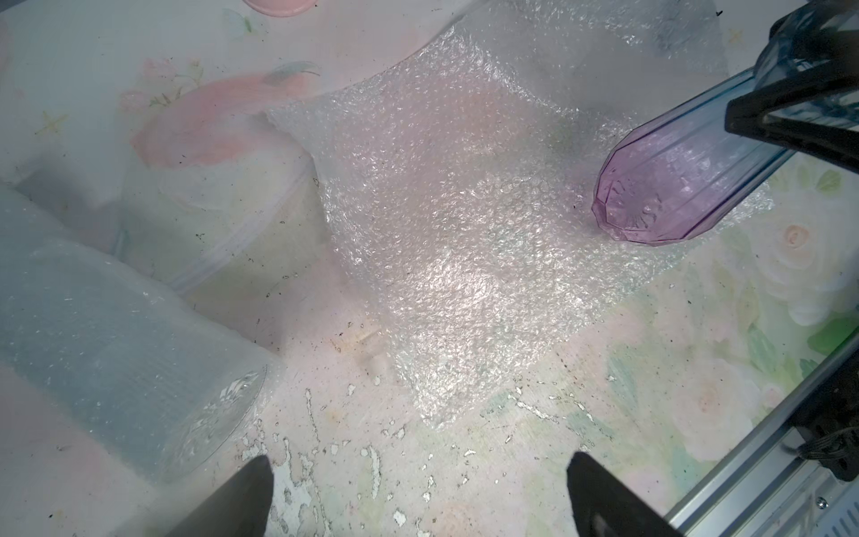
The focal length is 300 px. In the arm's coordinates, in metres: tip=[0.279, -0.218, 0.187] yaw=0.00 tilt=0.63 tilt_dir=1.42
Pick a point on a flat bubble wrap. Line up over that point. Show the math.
Flat bubble wrap: at (465, 242)
Going straight down, the gripper lands at: (399, 378)
Gap right in the picture ≈ 0.061 m
Gap up in the picture ≈ 0.115 m
Picture right, in the arm's axes = (cos(yaw), sin(yaw)) = (cos(0.00), sin(0.00)) = (1.000, 0.000)
Picture up, in the arm's axes = (-sin(yaw), cos(yaw)) = (0.000, 1.000)
Move = gap right × picture right + gap up × picture up = 0.061 × (1.000, 0.000) + 0.115 × (0.000, 1.000) = (0.061, 0.115) m
Goal = tip + move = (0.279, -0.218) + (0.061, 0.115) = (0.340, -0.103) m
Length of the move = √(0.061² + 0.115²) = 0.130 m
Already lined up (within 0.02 m)? 0.130 ≥ 0.02, so no
